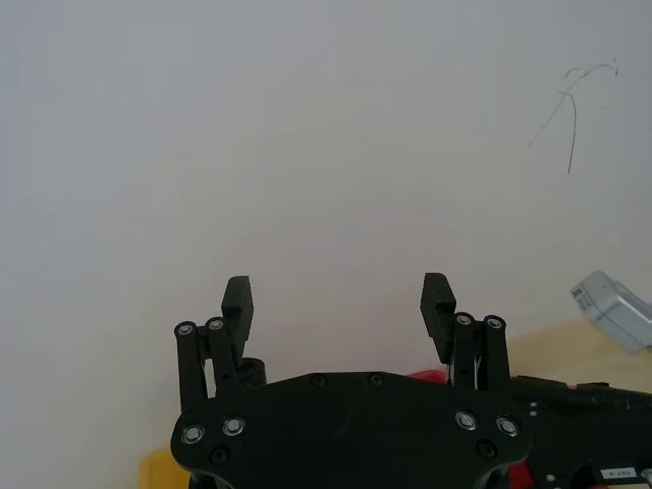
Query: How far from pixel (524, 205) is pixel (88, 412)? [centimeters] Roughly is fine.
Result: 57
Query: Can you tell how far pixel (554, 141) is from the camera? [centimeters] Roughly is fine.
Result: 55
Query: Camera distance of pixel (105, 56)? [centimeters] Roughly is fine.
Result: 34
Query: What's the z-distance of pixel (524, 205) from the camera? [centimeters] Roughly is fine.
Result: 55
Query: quick q: pixel (40, 218) farther from cam than pixel (286, 145)?
Result: no
Query: Need depth of pixel (369, 281) from the camera. [centimeters] Roughly is fine.
Result: 47
Query: Pixel (369, 281) from pixel (40, 218), distance? [centimeters] Roughly is fine.
Result: 33
